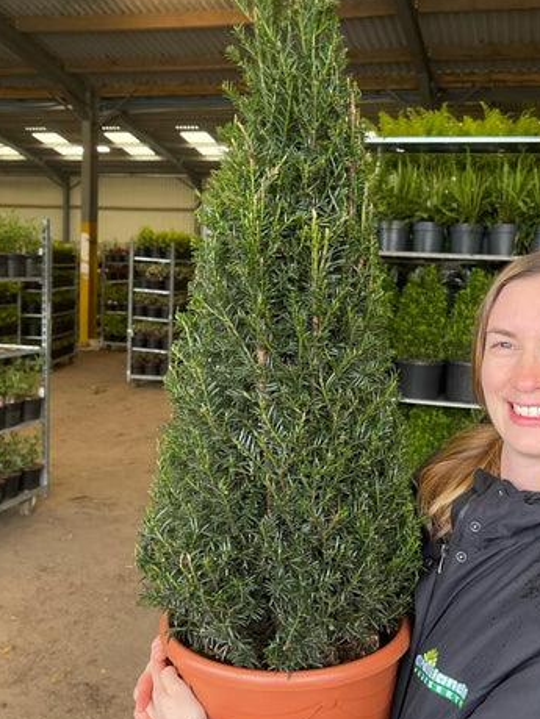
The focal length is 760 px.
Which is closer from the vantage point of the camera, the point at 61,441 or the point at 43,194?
the point at 61,441

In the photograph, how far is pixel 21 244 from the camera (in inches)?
228

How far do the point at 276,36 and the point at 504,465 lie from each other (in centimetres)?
68

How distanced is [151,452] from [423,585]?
587 centimetres

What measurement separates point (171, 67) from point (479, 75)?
4476mm

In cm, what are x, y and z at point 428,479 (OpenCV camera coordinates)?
(26, 19, 124)

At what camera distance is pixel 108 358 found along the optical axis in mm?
12260

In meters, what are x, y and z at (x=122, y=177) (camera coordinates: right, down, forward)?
(-4.30, -5.34, 22.38)

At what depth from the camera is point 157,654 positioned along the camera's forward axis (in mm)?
1036

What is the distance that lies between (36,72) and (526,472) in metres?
12.2

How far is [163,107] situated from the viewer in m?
13.1

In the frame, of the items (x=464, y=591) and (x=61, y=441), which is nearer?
(x=464, y=591)

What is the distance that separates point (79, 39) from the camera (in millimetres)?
10828

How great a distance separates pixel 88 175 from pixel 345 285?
1264 centimetres

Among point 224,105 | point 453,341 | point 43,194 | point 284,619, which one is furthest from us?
point 43,194

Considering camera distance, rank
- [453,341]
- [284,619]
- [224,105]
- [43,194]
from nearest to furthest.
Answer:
[284,619], [453,341], [224,105], [43,194]

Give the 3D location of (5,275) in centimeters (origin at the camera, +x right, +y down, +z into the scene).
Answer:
(-174, -55, 507)

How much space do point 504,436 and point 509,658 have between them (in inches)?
11.7

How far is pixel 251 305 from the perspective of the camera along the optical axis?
0.93 m

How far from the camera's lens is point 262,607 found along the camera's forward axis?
99 cm

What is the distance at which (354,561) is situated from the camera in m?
0.95

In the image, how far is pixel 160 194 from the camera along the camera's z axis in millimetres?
22191
